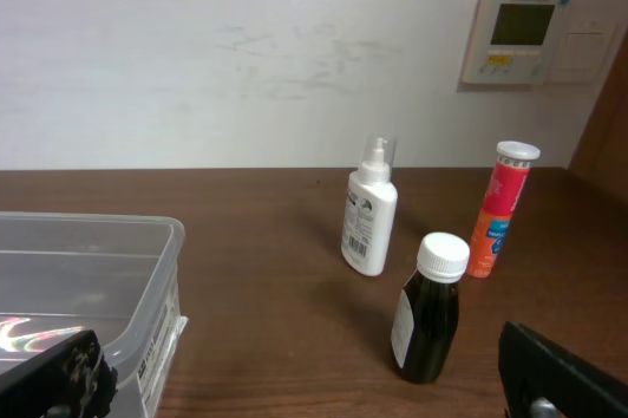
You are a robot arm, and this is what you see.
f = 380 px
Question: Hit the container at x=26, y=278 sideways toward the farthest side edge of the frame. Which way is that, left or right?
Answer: Right.

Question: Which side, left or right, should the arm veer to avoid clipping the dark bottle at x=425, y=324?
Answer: Left.

